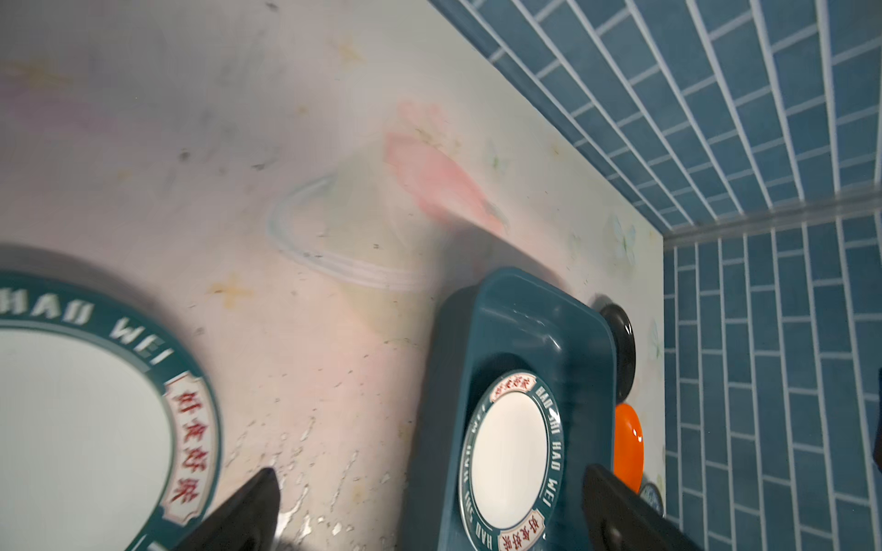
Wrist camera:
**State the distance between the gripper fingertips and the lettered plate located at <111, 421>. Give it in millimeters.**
187

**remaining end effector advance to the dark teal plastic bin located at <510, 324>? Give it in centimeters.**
25.5

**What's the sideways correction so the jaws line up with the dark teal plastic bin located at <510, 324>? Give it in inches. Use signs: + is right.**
4.0

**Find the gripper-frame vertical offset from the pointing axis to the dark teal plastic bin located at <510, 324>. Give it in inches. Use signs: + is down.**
4.0

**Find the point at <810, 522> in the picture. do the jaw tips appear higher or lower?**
higher

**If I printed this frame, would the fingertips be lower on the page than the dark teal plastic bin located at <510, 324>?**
yes

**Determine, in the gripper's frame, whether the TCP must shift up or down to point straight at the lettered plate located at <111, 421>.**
down

